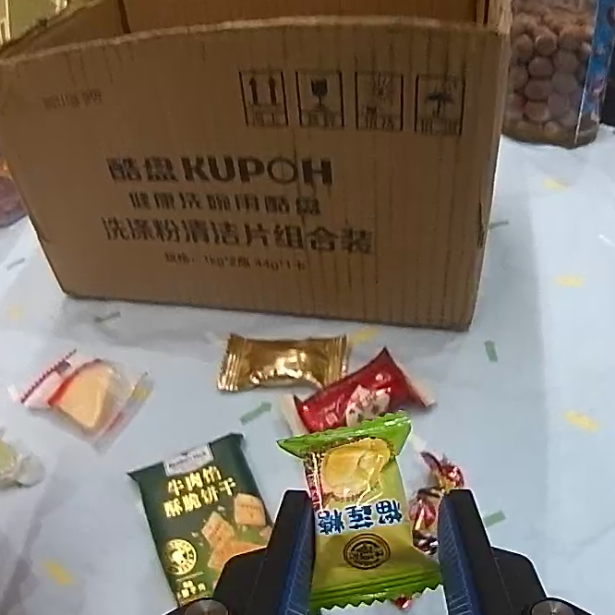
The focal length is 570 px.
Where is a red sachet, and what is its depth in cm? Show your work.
Pixel: (380, 386)
Opposite edges: (294, 405), (409, 377)
Size in pixels = sqrt((409 - 294)^2 + (405 - 377)^2) = 118 px
Physical size: about 5.0 cm
Depth = focal length * physical size / size in pixels = 570 * 5.0 / 118 = 24.2 cm
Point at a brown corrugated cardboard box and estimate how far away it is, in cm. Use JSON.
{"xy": [263, 136], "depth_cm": 20.7}
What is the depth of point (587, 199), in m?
0.356
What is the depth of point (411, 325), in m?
0.281
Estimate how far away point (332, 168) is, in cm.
21.6
